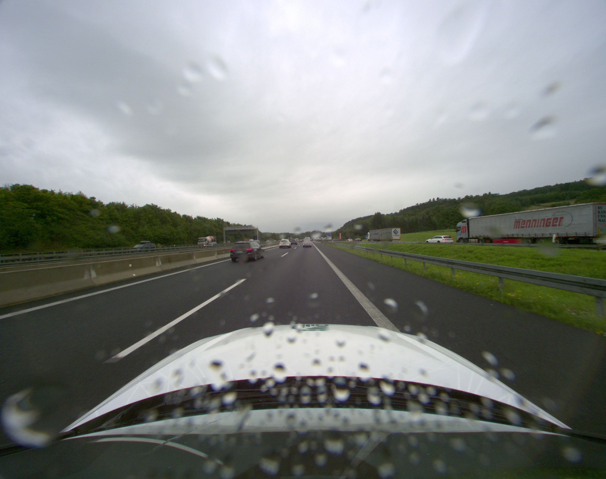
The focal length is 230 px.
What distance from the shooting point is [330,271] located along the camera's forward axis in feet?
34.6

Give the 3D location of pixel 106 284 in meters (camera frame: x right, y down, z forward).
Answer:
(-7.26, 1.64, 8.18)

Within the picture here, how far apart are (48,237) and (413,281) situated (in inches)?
2336

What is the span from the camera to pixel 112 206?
6614cm

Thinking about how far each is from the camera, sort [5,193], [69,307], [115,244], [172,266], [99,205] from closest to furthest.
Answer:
[69,307] → [172,266] → [5,193] → [115,244] → [99,205]

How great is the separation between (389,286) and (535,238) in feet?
94.3

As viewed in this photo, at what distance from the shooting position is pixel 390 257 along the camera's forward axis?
55.9 ft

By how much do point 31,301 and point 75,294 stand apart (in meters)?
0.90

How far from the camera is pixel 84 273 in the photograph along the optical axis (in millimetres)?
7631

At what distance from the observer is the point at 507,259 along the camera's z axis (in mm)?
10422

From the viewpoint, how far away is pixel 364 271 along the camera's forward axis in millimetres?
10351

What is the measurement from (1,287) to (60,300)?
112cm

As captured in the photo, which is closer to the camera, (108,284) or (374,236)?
(108,284)

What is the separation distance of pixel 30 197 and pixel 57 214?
14.2 feet

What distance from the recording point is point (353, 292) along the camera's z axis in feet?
21.3

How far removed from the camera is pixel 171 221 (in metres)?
78.0

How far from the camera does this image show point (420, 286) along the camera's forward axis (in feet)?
23.1

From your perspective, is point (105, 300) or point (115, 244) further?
point (115, 244)

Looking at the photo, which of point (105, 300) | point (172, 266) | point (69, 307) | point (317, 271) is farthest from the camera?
point (172, 266)

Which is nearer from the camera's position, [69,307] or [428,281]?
[69,307]

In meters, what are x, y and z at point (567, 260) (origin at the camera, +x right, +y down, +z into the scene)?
(9.60, 0.81, 8.36)

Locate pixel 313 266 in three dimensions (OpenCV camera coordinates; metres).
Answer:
(0.33, 1.58, 12.68)

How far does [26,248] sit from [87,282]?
46988mm
